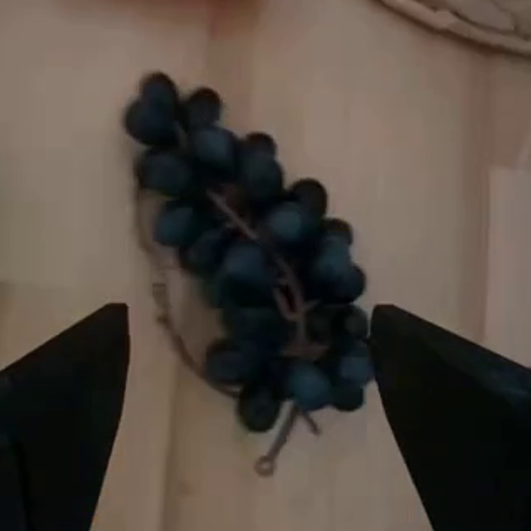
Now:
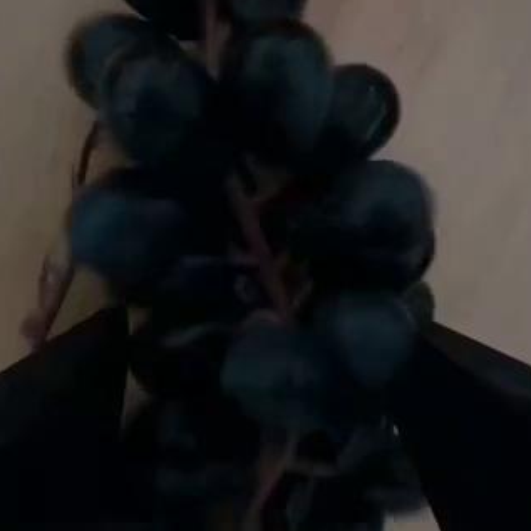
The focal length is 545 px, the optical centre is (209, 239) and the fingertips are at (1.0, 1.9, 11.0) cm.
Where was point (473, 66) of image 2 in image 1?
[324, 117]
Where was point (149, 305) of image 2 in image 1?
[202, 272]
